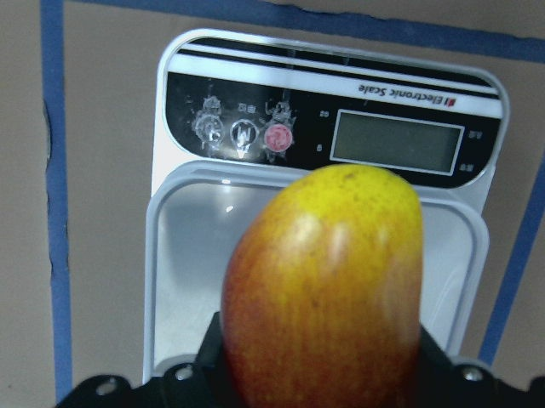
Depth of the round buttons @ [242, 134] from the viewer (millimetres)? 172 millimetres
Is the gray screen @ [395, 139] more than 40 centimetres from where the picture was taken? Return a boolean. False
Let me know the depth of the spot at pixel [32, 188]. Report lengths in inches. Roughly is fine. 8 inches
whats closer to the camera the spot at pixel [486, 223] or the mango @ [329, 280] The mango @ [329, 280]
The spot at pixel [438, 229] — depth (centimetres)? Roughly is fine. 17 centimetres
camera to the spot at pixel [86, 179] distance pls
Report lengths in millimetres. 194 millimetres
